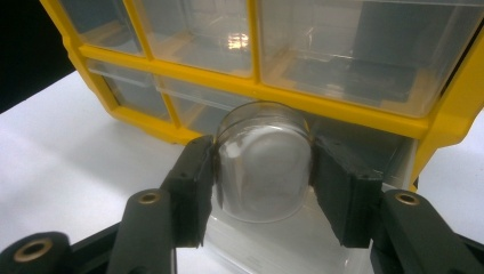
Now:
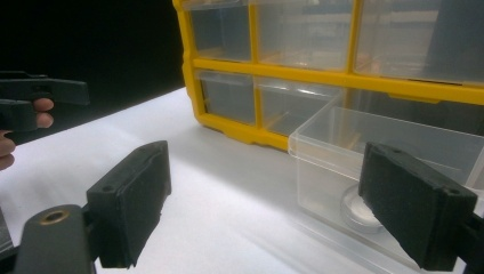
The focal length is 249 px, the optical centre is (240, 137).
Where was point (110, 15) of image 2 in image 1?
out of view
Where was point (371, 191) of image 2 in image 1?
on the gripper
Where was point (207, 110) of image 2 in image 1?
[119, 102]
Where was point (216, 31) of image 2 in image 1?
[92, 12]
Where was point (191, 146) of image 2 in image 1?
[106, 154]
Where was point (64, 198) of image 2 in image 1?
out of view
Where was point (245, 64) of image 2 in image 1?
[141, 59]
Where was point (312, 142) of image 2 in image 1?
hidden
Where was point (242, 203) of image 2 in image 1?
hidden
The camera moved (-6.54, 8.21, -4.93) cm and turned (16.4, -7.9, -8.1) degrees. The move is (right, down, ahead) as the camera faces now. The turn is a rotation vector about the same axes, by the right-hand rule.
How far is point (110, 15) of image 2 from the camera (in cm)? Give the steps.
Match in image 1: out of view, so can't triangulate
Estimated depth ≈ 49.9 cm
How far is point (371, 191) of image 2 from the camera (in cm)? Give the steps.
Match in image 1: it moves with the camera, so can't triangulate
Estimated depth ≈ 9.0 cm
